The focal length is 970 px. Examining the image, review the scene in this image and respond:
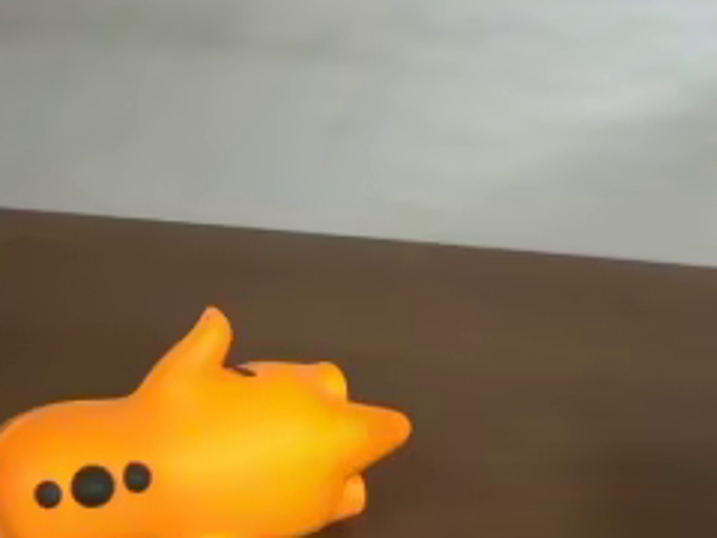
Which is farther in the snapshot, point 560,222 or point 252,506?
point 560,222

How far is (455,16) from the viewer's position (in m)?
0.569

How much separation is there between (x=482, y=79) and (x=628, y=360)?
0.188 m

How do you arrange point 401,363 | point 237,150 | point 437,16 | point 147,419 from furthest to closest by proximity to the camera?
1. point 237,150
2. point 437,16
3. point 401,363
4. point 147,419

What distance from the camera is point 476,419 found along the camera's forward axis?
0.444 meters

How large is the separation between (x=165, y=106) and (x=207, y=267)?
0.108 metres

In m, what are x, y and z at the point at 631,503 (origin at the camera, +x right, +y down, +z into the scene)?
(0.111, 0.096, 0.395)

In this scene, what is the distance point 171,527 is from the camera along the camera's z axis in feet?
1.036

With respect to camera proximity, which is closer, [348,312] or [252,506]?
[252,506]

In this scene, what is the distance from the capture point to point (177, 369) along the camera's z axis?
13.14 inches

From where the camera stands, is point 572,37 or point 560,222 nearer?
point 572,37

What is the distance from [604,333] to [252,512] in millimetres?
269

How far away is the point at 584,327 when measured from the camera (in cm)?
53.6

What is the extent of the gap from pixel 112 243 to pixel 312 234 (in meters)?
0.127

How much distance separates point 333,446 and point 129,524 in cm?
7.6

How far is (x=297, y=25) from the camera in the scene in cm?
57.9

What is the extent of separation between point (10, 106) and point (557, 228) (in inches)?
13.93

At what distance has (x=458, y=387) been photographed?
0.468 meters

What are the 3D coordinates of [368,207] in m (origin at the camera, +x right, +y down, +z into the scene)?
(0.006, -0.038, 0.622)

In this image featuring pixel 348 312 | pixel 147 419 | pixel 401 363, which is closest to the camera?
pixel 147 419

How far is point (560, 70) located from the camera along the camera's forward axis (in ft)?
1.891

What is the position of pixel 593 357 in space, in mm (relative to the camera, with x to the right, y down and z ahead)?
(120, 46, 505)

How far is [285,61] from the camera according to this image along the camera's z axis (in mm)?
589
